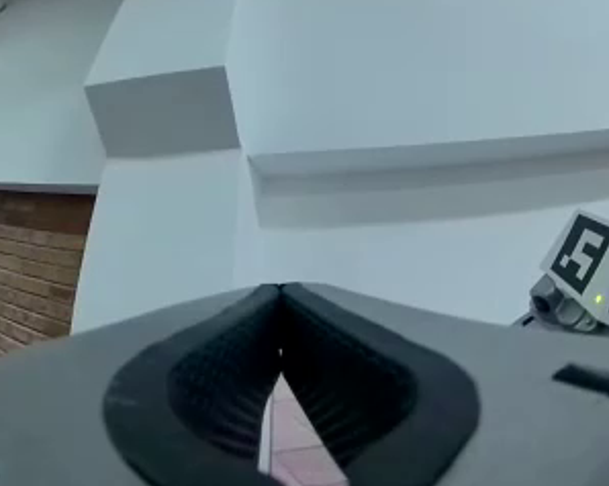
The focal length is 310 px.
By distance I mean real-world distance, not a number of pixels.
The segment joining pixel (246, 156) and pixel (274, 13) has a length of 54.8 cm.
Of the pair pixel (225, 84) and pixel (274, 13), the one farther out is pixel (274, 13).
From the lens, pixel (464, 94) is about 69.8 cm away.
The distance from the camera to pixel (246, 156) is 72.3 cm.
